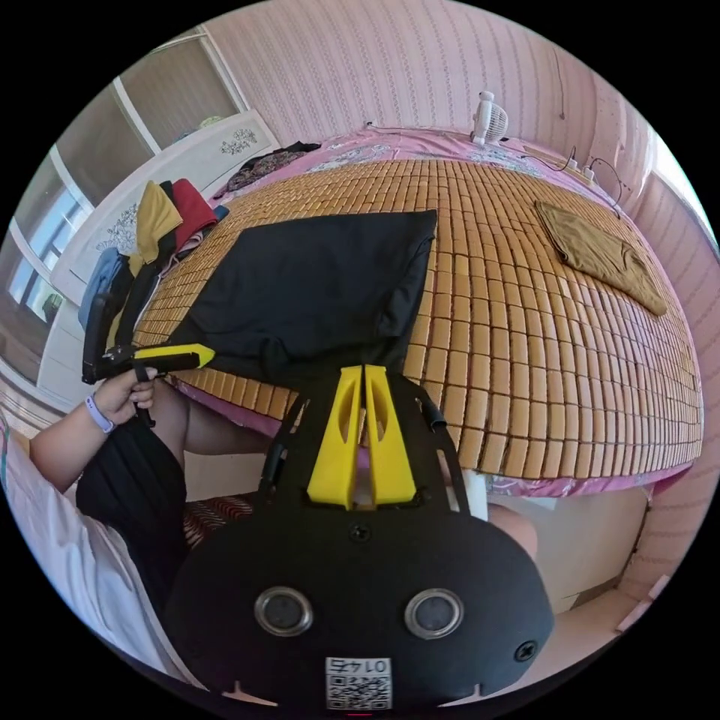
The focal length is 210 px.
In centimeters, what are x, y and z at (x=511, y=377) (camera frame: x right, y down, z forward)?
(16.3, 1.2, 19.1)

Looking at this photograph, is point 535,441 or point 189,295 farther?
point 189,295

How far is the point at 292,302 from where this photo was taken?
28.5cm

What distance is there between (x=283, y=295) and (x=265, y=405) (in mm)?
164

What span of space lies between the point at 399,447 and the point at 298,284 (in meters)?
0.29

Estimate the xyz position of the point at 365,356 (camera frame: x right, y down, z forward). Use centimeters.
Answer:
(0.6, -1.1, 23.0)

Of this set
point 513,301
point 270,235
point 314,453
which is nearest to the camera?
point 314,453

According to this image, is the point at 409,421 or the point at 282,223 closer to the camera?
the point at 409,421

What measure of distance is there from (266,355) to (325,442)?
21.7 cm

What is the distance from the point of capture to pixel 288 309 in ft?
0.92

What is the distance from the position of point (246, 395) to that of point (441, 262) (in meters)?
0.33

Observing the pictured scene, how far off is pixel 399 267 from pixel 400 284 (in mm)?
38

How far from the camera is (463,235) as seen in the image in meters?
0.28

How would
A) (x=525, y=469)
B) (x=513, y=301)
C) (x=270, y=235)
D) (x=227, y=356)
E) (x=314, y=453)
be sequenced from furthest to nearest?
(x=270, y=235), (x=227, y=356), (x=513, y=301), (x=525, y=469), (x=314, y=453)

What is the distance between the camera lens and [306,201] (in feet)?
1.51

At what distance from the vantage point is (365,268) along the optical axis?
281mm

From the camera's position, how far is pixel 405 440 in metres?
0.07

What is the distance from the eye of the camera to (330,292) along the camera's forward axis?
27.5 cm

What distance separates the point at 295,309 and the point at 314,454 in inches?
9.74

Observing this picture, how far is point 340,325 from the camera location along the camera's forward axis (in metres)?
0.25

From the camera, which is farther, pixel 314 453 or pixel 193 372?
pixel 193 372

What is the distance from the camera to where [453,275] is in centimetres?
25.5

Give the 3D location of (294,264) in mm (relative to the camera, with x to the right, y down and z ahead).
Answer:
(-110, -172, 319)
